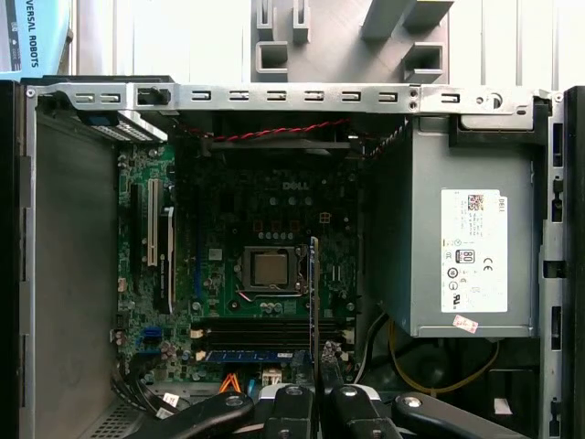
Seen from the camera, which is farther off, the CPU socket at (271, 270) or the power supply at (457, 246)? The CPU socket, by depth.
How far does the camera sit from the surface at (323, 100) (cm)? Maybe 21.3 cm.
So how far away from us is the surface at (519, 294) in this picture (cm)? The depth is 22.7 cm.
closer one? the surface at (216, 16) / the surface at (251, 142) The surface at (251, 142), by the look of it.
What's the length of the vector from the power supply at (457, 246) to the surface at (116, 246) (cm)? 31.7 cm
